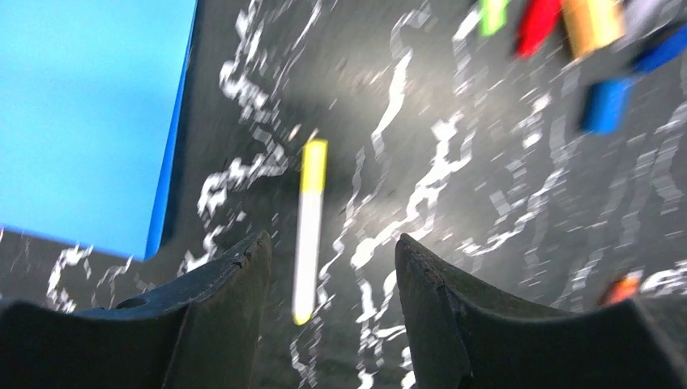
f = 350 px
the caps near x=594, y=26 observed depth ... 18.7 cm
point x=474, y=122 distance from lens ... 21.8 cm
the yellow pen near x=308, y=230 z distance from camera ... 22.5 cm
point x=109, y=121 z-depth ... 19.8 cm
depth to point x=531, y=86 ... 21.4 cm
depth of point x=353, y=230 ... 23.4 cm
